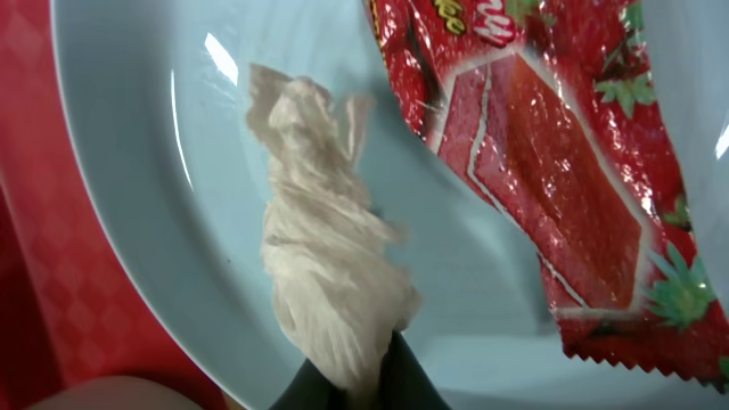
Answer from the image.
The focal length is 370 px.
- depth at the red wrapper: 0.070 metres
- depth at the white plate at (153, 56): 0.092 metres
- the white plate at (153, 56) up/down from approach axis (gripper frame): 0.067 metres up
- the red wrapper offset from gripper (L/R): 0.031 metres right
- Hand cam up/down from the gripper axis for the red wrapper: up
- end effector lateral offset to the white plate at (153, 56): 0.052 metres left
